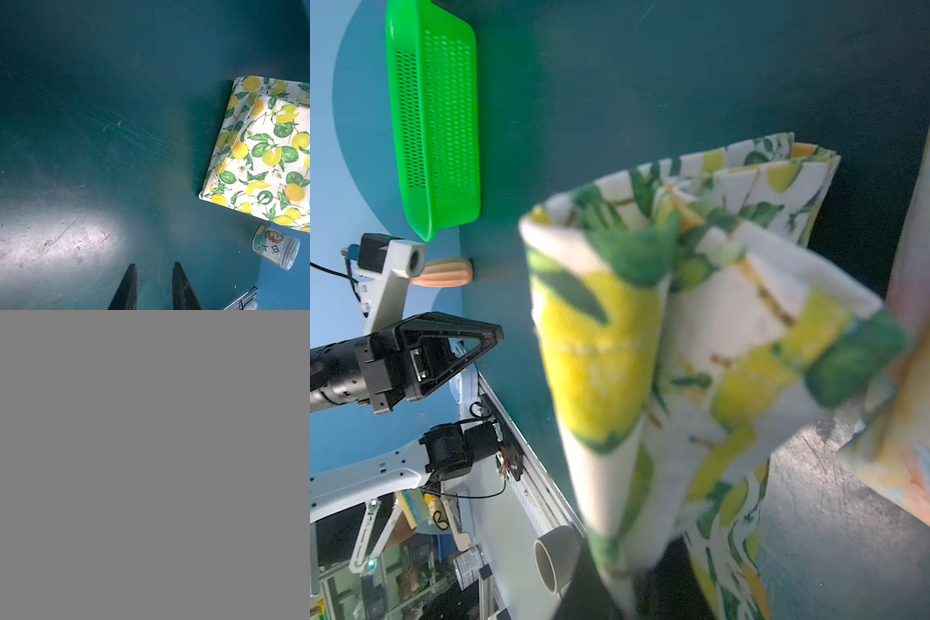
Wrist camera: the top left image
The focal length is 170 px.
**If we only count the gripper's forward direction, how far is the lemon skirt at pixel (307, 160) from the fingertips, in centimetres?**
12.9

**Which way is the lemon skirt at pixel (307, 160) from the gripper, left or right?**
right

